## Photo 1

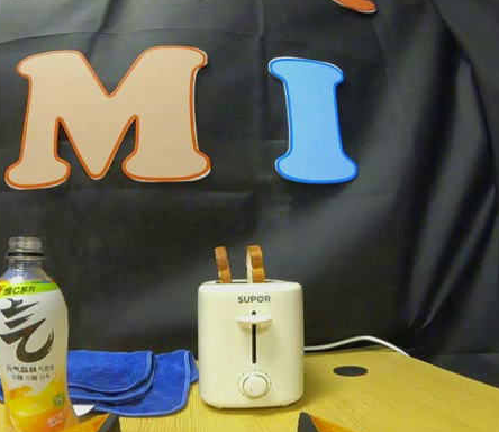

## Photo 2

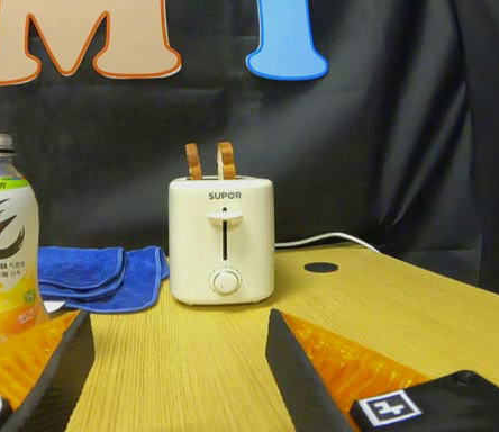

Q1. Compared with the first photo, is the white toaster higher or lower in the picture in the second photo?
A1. higher

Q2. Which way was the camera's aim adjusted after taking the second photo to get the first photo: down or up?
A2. up

